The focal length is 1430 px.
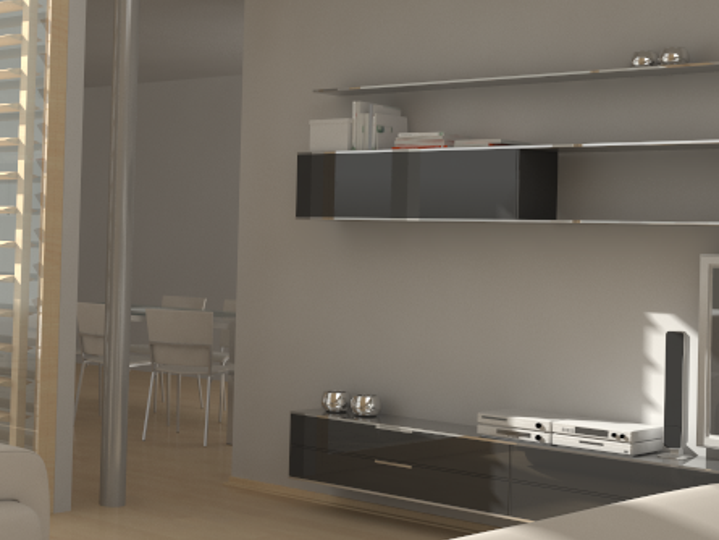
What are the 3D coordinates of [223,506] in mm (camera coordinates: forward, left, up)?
(6712, 636, -1104)

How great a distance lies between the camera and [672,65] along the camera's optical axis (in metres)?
5.59

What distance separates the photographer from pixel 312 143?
21.7 ft

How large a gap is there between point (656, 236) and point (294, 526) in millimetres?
1985

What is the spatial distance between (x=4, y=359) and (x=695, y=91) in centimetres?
307

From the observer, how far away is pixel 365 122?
6.47m

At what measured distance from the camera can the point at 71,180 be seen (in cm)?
637

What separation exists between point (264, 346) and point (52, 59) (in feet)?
6.05

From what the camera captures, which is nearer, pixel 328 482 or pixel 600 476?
pixel 600 476

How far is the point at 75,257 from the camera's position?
21.0 feet

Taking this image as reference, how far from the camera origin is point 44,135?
20.5 feet

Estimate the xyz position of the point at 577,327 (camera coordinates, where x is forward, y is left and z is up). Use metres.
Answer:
(6.09, -0.90, -0.23)

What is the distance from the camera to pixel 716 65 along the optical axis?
18.1ft

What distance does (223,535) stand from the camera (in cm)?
606

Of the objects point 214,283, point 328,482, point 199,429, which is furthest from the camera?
point 214,283

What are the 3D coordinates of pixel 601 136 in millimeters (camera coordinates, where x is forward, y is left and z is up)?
(6011, -989, 551)

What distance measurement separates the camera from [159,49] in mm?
10902

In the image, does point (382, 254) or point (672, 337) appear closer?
point (672, 337)

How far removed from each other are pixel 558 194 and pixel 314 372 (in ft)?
5.16

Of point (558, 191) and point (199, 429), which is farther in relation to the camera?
point (199, 429)

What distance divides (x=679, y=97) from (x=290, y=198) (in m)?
2.08

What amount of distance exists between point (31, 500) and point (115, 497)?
6.98 ft

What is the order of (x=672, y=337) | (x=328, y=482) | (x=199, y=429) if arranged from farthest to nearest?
1. (x=199, y=429)
2. (x=328, y=482)
3. (x=672, y=337)
